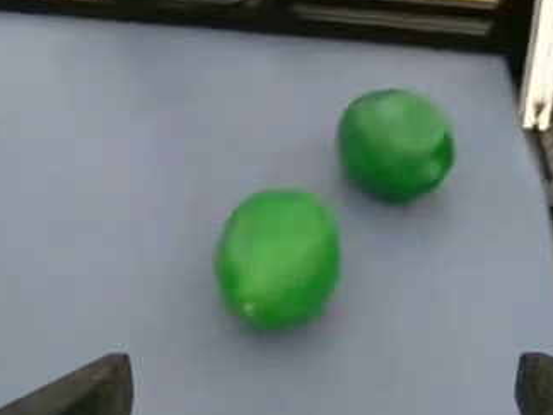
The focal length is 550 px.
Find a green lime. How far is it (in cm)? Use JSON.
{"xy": [396, 151], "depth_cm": 34.8}
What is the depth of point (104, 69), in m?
0.478
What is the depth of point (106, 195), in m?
0.379
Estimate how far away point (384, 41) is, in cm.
51.9
